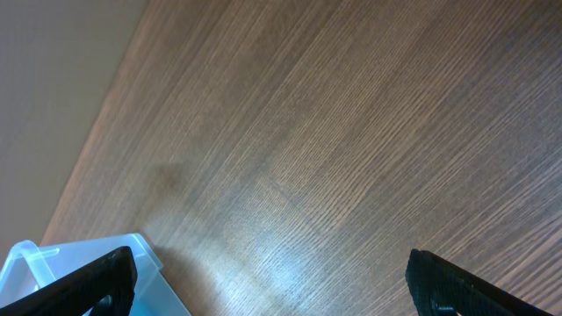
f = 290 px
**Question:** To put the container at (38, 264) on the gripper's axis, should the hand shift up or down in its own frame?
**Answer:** Down.

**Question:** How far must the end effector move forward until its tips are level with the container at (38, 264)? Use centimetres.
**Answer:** Around 14.0 cm.

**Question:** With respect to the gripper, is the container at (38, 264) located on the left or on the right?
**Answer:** Left.

